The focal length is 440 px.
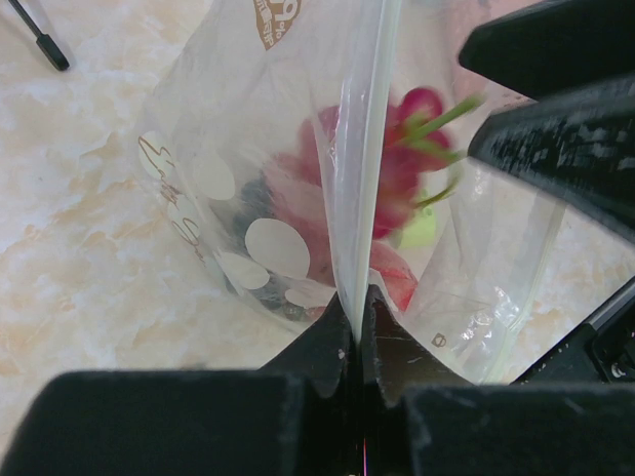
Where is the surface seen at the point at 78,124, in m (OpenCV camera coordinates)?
(-0.161, -0.077, 0.315)

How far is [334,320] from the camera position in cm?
10.9

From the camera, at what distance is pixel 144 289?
30.1 centimetres

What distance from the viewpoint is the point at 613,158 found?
0.100 meters

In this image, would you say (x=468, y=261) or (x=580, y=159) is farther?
(x=468, y=261)

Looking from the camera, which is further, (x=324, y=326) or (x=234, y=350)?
(x=234, y=350)

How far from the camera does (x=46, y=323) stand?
28.1 cm

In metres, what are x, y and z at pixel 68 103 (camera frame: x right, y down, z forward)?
(-0.168, -0.092, 0.316)

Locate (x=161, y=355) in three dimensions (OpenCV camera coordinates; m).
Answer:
(-0.100, 0.076, 0.295)

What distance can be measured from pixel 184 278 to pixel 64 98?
147 millimetres

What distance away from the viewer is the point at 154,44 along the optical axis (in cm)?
34.5

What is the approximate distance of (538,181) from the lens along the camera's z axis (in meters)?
0.110

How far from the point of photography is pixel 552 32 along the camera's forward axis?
127mm

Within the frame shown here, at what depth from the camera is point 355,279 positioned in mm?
104

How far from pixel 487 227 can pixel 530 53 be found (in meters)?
0.280

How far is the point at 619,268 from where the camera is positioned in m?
0.438

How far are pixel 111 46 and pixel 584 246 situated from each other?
458 mm

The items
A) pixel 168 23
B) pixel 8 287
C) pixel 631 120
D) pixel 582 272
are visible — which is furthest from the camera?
pixel 582 272

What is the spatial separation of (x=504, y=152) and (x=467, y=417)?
90mm

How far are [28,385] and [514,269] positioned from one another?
0.370 meters

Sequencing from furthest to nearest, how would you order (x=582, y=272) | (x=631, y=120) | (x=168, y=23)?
1. (x=582, y=272)
2. (x=168, y=23)
3. (x=631, y=120)

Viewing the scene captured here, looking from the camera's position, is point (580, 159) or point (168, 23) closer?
point (580, 159)

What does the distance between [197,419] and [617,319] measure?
19.26 inches
